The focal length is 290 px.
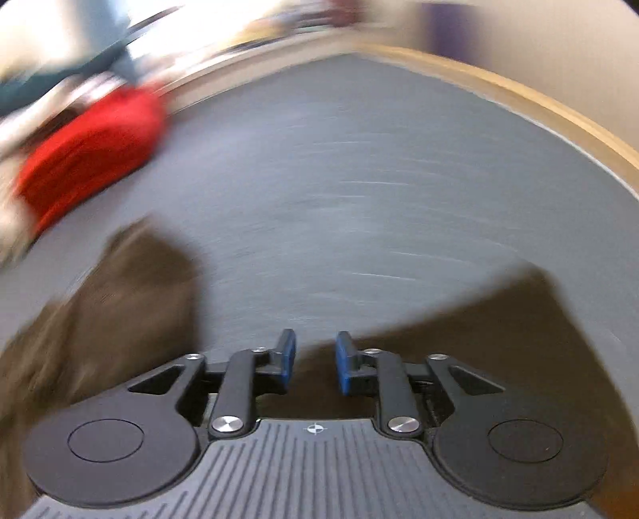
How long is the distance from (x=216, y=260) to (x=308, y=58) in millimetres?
1194

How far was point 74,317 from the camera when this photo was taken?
35.2cm

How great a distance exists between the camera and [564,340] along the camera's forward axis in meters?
0.175

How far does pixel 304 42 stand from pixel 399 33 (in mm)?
434

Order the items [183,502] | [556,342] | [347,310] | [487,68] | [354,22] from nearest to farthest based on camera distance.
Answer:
[183,502], [556,342], [347,310], [487,68], [354,22]

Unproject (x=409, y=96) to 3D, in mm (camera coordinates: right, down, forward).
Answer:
(214, -399, 589)

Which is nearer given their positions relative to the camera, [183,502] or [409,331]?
[183,502]

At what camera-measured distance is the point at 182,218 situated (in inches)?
18.16

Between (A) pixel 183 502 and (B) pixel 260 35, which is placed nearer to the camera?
(A) pixel 183 502

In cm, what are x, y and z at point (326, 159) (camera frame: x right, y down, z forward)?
(1.6, -17.5, 45.9)

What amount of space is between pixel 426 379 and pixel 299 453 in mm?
48

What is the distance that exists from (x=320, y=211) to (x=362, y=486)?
34.6 centimetres

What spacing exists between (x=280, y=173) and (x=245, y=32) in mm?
1203

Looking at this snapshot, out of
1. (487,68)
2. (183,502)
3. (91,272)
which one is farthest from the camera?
(487,68)

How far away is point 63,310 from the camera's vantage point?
36.7cm

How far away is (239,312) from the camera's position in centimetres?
29.5

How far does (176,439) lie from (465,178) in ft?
1.288

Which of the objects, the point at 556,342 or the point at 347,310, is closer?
the point at 556,342

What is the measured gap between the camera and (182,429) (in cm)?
5.3

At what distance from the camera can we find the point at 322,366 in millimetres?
207

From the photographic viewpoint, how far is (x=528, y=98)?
37.8cm

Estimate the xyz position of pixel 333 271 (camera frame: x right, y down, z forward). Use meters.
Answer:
(0.017, 0.002, 0.299)

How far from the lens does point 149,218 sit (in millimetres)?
504
